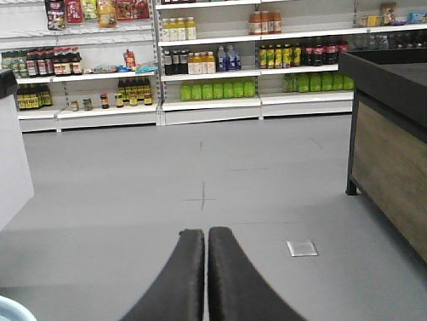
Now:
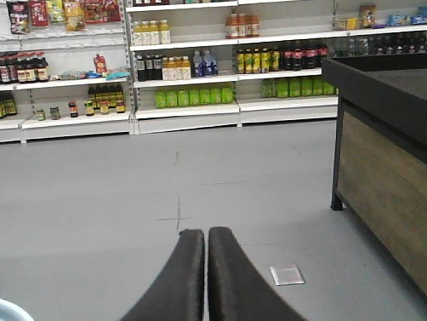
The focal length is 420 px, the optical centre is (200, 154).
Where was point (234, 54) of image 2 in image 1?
[257, 49]
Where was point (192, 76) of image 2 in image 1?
[216, 70]
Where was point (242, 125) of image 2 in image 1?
[264, 118]
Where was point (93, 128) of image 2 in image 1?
[123, 119]
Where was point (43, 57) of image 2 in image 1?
[78, 52]
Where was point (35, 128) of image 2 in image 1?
[69, 118]
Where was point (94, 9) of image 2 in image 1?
[125, 7]
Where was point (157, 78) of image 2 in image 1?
[183, 73]
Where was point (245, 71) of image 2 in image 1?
[267, 66]
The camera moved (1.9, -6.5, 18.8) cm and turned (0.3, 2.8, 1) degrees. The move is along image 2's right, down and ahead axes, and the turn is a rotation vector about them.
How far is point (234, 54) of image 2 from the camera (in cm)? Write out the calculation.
In image 1: (257, 49)
Lens distortion: small
Without the rotation = (257, 49) rotated by (-0.3, -2.8, -1) degrees = (234, 51)
Disparity in y = 51 − 54 = -3 px, too small to triangulate
Estimated depth ≈ 377.4 cm
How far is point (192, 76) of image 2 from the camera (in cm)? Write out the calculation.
In image 1: (216, 70)
Lens distortion: small
Without the rotation = (216, 70) rotated by (-0.3, -2.8, -1) degrees = (194, 72)
Disparity in y = 72 − 76 = -4 px, too small to triangulate
Estimated depth ≈ 363.4 cm
